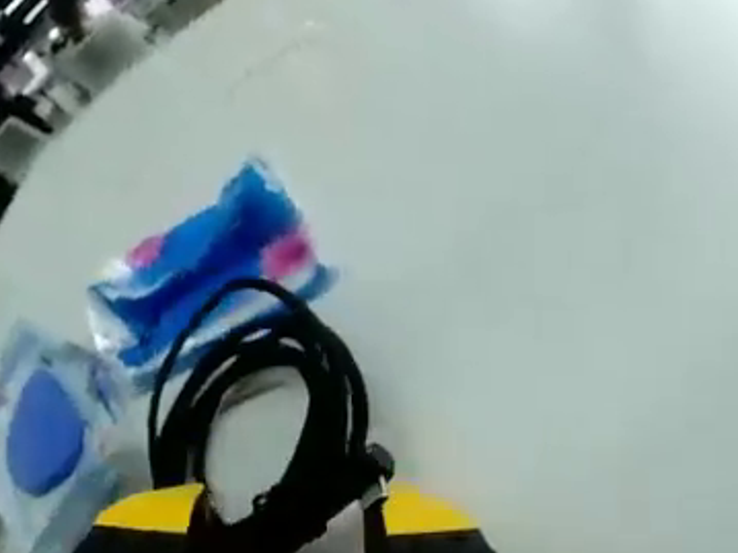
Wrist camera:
Operator: How far is the spot at x=562, y=451 from me, looking through this camera in centimeters? Format: JSON
Robot: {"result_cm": 11.8}
Operator: What's nearer the camera in this picture, the spot at x=233, y=142 or the spot at x=171, y=122? Format: JSON
Robot: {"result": "spot at x=233, y=142"}
Operator: Give the depth of the spot at x=440, y=19 relative to the camera. Measure in centimeters. Format: JSON
Robot: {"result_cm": 30.0}
Operator: How do the spot at x=447, y=85 and the spot at x=426, y=301 compare, which is closer to the camera? Format: JSON
Robot: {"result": "spot at x=426, y=301"}
Operator: Between the spot at x=426, y=301 and the spot at x=171, y=122, how far is it in centimeters? Format: JSON
Robot: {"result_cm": 39.2}
